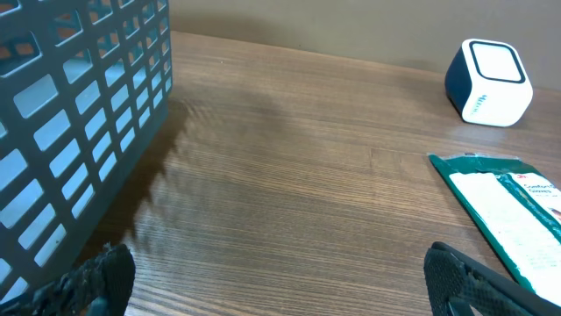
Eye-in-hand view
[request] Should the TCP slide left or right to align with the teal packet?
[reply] right
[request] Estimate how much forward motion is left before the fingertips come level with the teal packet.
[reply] around 19 cm
